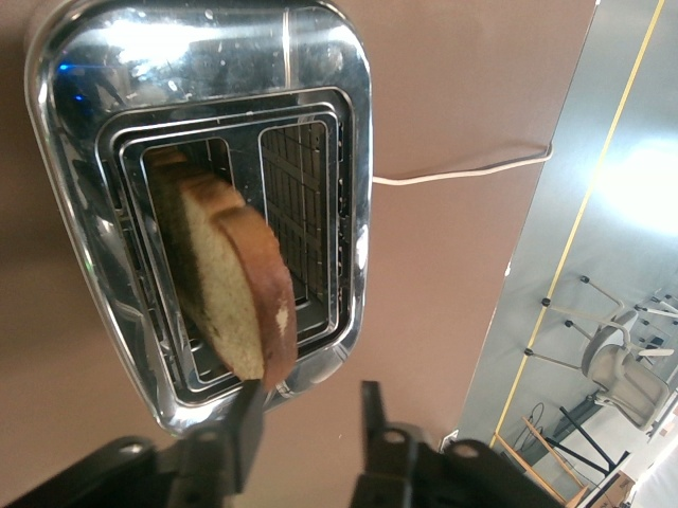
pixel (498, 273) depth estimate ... 75.8 centimetres.
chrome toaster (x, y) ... (319, 64)
